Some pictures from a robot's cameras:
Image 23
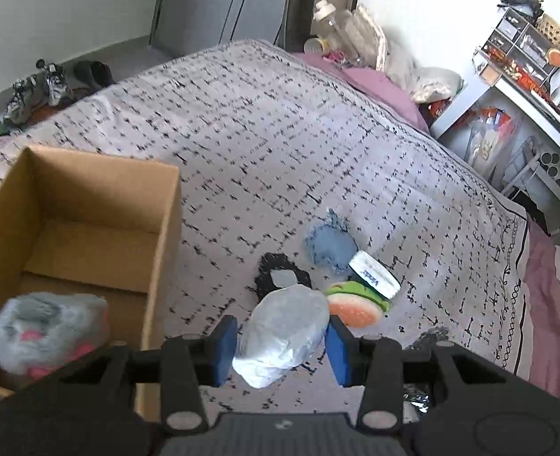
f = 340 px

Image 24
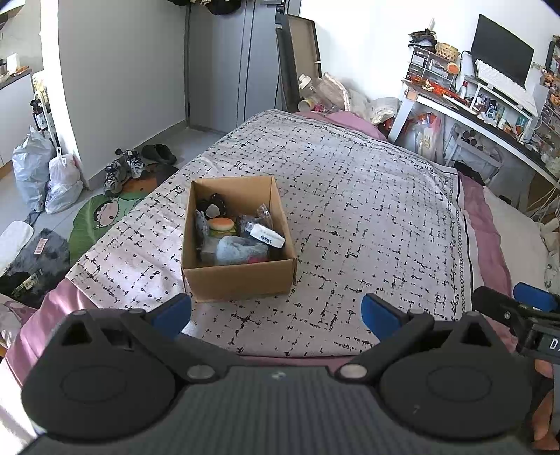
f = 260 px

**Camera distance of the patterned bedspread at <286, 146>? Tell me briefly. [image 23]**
Looks like 19.2 in.

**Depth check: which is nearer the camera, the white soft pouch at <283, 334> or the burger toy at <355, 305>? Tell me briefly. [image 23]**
The white soft pouch, by the look of it.

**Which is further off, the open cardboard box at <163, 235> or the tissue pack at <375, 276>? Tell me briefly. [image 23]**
My answer is the tissue pack.

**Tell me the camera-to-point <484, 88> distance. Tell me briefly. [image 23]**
Approximately 23.5 in.

